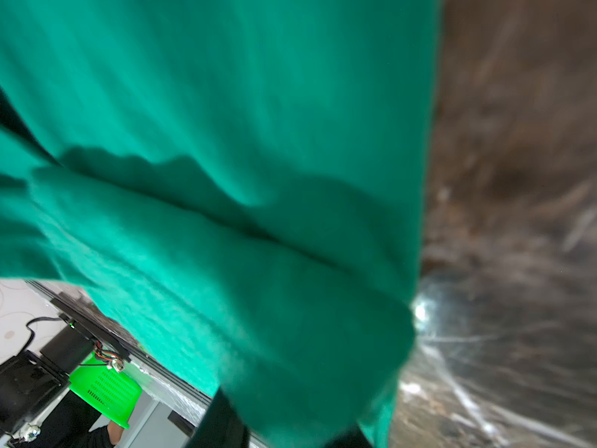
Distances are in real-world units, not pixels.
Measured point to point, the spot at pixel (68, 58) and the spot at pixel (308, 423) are 3.6 inches apart.
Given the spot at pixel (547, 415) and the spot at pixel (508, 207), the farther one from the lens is the spot at pixel (547, 415).
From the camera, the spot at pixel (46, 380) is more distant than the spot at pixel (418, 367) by 11.0 inches.
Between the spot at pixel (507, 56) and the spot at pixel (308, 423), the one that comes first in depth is the spot at pixel (507, 56).
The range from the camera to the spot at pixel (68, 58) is 1.7 inches.
